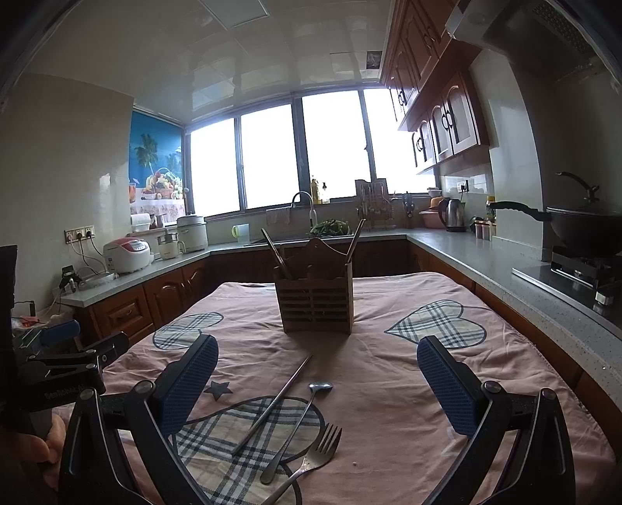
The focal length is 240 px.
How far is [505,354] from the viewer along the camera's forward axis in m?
0.270

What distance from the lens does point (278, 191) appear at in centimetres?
228.4

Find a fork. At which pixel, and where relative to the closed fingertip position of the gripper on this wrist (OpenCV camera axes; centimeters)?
(311, 458), offset (-0.6, 16.2, 5.9)

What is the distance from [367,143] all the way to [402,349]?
7.068ft

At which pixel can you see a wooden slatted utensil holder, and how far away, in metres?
[317,301], 0.454 metres

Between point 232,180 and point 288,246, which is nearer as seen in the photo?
point 288,246

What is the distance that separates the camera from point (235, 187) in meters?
2.324

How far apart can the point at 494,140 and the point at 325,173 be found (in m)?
1.654

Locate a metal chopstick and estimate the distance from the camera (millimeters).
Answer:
[274, 402], 275 millimeters

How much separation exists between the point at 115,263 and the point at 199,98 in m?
1.747

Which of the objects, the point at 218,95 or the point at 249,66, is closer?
the point at 249,66

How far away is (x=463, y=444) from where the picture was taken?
0.513ft

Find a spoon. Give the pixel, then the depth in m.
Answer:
(279,456), 0.192 m

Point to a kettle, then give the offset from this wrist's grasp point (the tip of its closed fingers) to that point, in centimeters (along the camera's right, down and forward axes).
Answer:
(453,216), offset (91.7, -37.4, 126.1)

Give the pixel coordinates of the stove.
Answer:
[573,267]

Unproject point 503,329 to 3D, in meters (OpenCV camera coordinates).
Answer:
(0.351, 0.118, 0.337)

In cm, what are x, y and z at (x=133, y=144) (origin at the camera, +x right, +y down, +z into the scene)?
(-163.0, -109.1, 146.4)

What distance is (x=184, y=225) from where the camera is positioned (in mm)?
1711

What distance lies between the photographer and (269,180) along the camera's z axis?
227.2 cm

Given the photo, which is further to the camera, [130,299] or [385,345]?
[130,299]

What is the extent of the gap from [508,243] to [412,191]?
1448 millimetres

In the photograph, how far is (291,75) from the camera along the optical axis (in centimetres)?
164.1

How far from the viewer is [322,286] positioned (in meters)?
0.445
